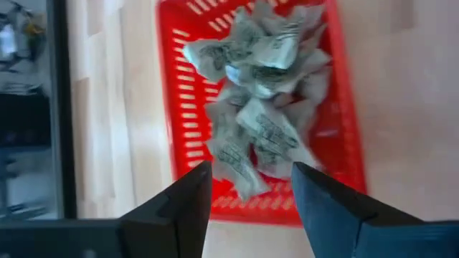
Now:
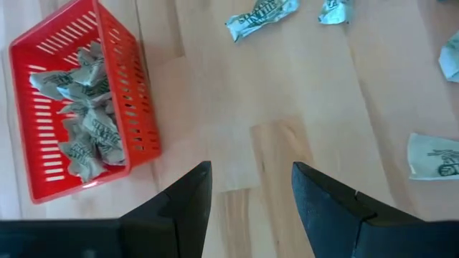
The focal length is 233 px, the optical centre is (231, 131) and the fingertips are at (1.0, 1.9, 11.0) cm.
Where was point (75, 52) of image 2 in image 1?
[228, 14]
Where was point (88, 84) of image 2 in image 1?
[277, 65]
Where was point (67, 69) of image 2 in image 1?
[216, 37]
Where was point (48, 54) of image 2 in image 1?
[195, 15]
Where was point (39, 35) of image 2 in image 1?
out of view
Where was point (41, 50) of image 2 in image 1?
[190, 9]
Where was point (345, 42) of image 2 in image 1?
out of view
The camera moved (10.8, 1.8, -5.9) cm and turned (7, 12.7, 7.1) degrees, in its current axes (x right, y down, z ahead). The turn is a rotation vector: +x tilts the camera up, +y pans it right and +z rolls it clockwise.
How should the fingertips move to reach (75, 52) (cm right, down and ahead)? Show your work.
In image 1: (228, 14)
Lens distortion: small
With the camera's turn undone = (228, 14) rotated by (-7, -12.7, -7.1) degrees = (164, 49)
Parallax in x = 164 - 75 = 89 px
Pixels from centre = 164 - 231 = -67 px
Depth = (focal length * move right - pixels from centre * move ahead) / parallax = (233 * 10.8 - (-67) * (-5.9)) / 89 = (2516.4 - 395.3) / 89 = 2121.1 / 89 = 23.8 cm
Right of the camera ≈ -16.1 cm
Down from the camera ≈ -8.2 cm
Offset = (right, down, depth) - fingertips = (-16.1, -8.2, 23.8) - (1.0, 1.9, 11.0) = (-17.1, -10.1, 12.8) cm
Would closing now pinch that exact spot? no
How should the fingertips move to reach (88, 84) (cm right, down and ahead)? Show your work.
In image 1: (277, 65)
Lens distortion: small
With the camera's turn undone = (277, 65) rotated by (-7, -12.7, -7.1) degrees = (218, 94)
Parallax in x = 218 - 88 = 130 px
Pixels from centre = 218 - 231 = -13 px
Depth = (focal length * move right - pixels from centre * move ahead) / parallax = (233 * 10.8 - (-13) * (-5.9)) / 130 = (2516.4 - 76.7) / 130 = 2439.7 / 130 = 18.8 cm
Right of the camera = (x - centre x) * depth / focal length = (88 - 231) * 18.8 / 233 = -11.5 cm
Down from the camera = (y - centre y) * depth / focal length = (84 - 131) * 18.8 / 233 = -3.8 cm
Offset = (right, down, depth) - fingertips = (-11.5, -3.8, 18.8) - (1.0, 1.9, 11.0) = (-12.5, -5.7, 7.8) cm
Would closing now pinch that exact spot? no
